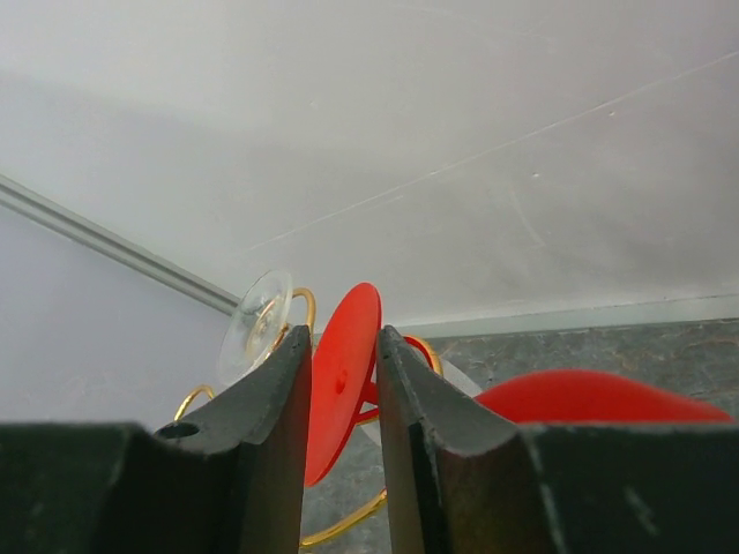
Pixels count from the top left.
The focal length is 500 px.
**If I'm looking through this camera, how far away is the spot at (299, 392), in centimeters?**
The camera's distance to the spot at (299, 392) comes out to 11 cm.

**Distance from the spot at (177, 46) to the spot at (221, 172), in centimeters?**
The segment joining the spot at (221, 172) and the spot at (177, 46) has a length of 15 cm.

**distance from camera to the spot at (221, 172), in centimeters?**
The spot at (221, 172) sits 49 cm from the camera.

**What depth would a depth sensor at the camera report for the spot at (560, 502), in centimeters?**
Judging by eye, the spot at (560, 502) is 3 cm from the camera.

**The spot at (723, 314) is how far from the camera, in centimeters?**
The range from the camera to the spot at (723, 314) is 43 cm.

